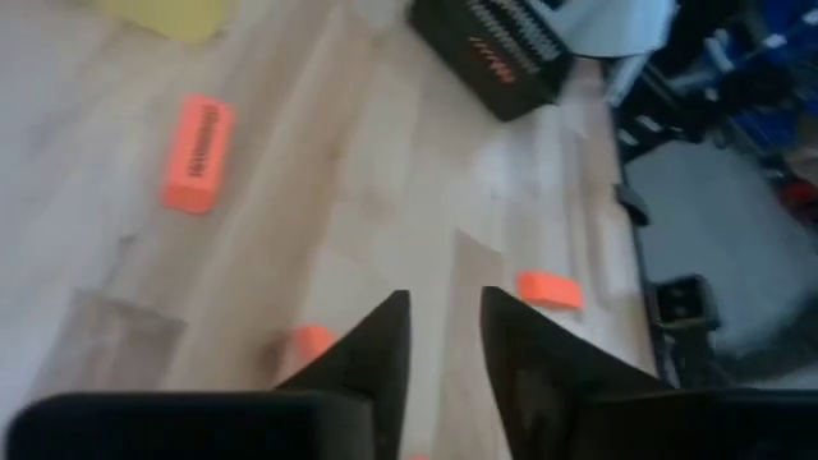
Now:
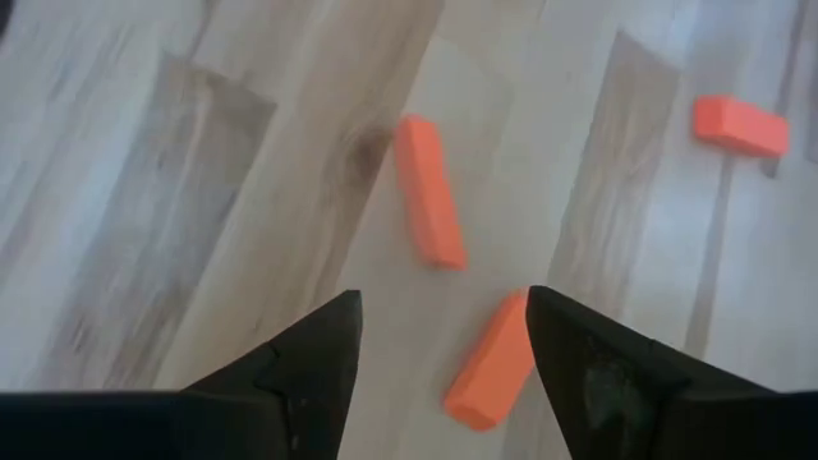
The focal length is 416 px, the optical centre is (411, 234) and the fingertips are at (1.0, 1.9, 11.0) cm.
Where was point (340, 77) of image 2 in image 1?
[245, 293]
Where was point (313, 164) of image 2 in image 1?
[221, 373]
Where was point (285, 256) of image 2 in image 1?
out of view
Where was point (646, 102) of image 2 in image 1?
[483, 281]
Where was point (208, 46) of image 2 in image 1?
[122, 280]
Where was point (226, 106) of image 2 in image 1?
[138, 330]
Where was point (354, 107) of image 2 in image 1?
[257, 318]
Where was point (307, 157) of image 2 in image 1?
[215, 368]
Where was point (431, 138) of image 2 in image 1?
[327, 339]
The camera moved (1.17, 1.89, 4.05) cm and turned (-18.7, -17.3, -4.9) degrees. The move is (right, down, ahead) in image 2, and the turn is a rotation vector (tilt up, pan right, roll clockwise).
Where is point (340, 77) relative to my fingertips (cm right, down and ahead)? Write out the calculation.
In image 1: (245, 293)
Lens distortion: small
Without the rotation = (245, 293) rotated by (18.7, 17.3, 4.9) degrees = (380, 147)
Parallax in y = 147 - 77 = 70 px
Pixels from centre = 147 - 234 = -87 px
Depth = (focal length · move down - pixels from centre · move ahead) / parallax = (416 · 1.89 - (-87) · 4.05) / 70 = (786.24 - (-352.35)) / 70 = 1138.59 / 70 = 16.3 cm
Right of the camera = (x - centre x) · depth / focal length = (340 - 411) · 16.3 / 416 = -2.8 cm
Down from the camera = (y - centre y) · depth / focal length = (77 - 234) · 16.3 / 416 = -6.2 cm
From the fingertips = (right, down, depth) - fingertips = (-2.8, -6.2, 16.3) - (1.0, 1.9, 11.0) = (-3.8, -8.1, 5.3) cm
Is that point where the fingertips would close? no
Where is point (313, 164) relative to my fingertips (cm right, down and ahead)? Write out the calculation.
In image 1: (221, 373)
Lens distortion: small
Without the rotation = (221, 373) rotated by (18.7, 17.3, 4.9) degrees = (360, 217)
Parallax in y = 217 - 164 = 53 px
Pixels from centre = 217 - 234 = -17 px
Depth = (focal length · move down - pixels from centre · move ahead) / parallax = (416 · 1.89 - (-17) · 4.05) / 53 = (786.24 - (-68.85)) / 53 = 855.09 / 53 = 16.1 cm
Right of the camera = (x - centre x) · depth / focal length = (313 - 411) · 16.1 / 416 = -3.8 cm
Down from the camera = (y - centre y) · depth / focal length = (164 - 234) · 16.1 / 416 = -2.7 cm
From the fingertips = (right, down, depth) - fingertips = (-3.8, -2.7, 16.1) - (1.0, 1.9, 11.0) = (-4.8, -4.6, 5.1) cm
Is that point where the fingertips would close? no
